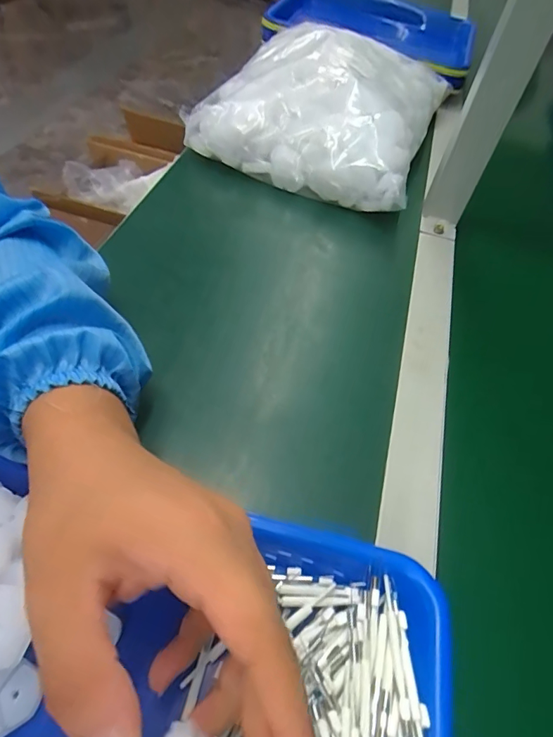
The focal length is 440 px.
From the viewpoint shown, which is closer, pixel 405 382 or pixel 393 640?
pixel 393 640

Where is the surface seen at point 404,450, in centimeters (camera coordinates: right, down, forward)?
(12.2, 7.9, 42.3)

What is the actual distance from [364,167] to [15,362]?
0.381 metres

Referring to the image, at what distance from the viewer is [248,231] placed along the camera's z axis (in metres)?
0.454

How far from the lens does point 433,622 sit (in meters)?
0.237

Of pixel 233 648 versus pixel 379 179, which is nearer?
pixel 233 648

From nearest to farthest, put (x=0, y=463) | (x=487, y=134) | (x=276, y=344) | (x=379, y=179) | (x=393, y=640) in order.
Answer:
(x=393, y=640), (x=0, y=463), (x=276, y=344), (x=379, y=179), (x=487, y=134)

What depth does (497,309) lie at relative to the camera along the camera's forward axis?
0.741 metres

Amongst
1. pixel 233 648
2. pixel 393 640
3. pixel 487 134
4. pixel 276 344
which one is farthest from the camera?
pixel 487 134

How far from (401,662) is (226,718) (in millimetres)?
95

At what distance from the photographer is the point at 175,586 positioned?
16.2 cm

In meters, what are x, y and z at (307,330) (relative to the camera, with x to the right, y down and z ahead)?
(0.027, -0.034, 0.386)

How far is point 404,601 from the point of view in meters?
0.247

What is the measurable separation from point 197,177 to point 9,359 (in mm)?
359

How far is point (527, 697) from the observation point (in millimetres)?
551

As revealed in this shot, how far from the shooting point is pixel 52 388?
224 millimetres

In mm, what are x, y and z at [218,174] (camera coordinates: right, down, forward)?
(-67, -224, 509)

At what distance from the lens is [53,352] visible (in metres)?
0.229

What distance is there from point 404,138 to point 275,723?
52.0 cm

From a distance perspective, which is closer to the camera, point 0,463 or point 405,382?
point 0,463

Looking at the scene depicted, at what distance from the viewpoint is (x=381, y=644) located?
0.767ft

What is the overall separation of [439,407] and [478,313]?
1.516 feet

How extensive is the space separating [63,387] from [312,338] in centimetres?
21.6
